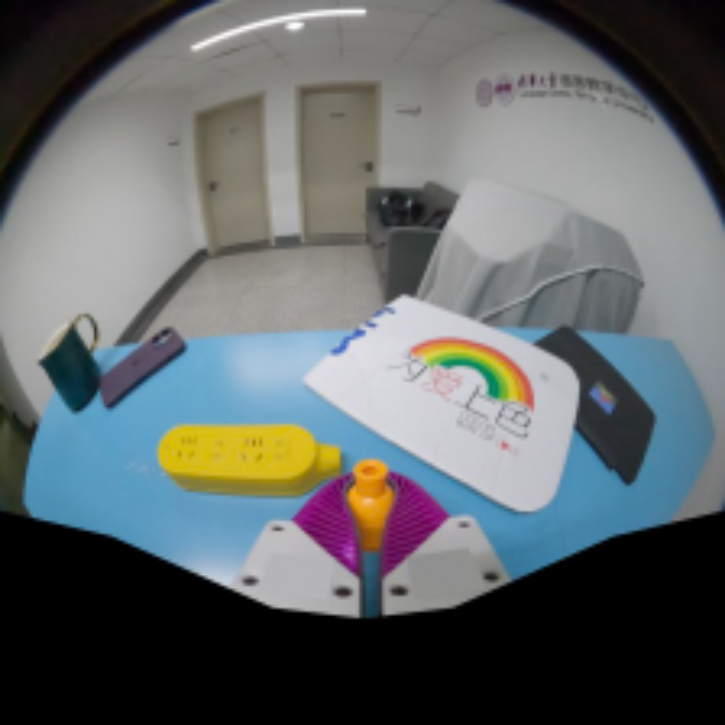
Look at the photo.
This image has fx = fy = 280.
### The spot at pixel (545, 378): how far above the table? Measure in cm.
Approximately 2 cm.

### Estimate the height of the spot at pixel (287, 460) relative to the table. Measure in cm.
Approximately 3 cm.

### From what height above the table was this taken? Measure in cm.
Approximately 23 cm.

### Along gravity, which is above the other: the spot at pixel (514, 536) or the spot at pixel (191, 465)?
The spot at pixel (191, 465).

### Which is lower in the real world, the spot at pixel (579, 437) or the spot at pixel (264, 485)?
The spot at pixel (579, 437).

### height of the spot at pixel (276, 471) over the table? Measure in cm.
Approximately 3 cm.

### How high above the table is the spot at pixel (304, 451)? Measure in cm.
Approximately 3 cm.

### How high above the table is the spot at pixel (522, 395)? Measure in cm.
Approximately 2 cm.

